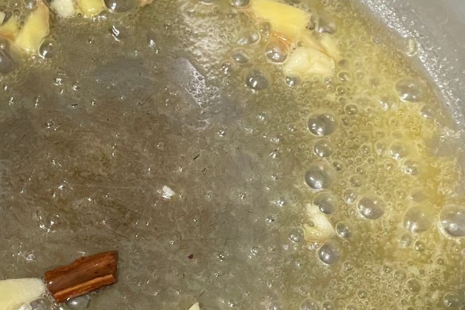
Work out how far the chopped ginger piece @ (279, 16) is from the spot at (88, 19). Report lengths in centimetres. 5.3 cm
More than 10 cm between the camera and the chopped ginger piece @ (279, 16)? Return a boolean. true
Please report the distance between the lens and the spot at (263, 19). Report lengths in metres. 0.290 m
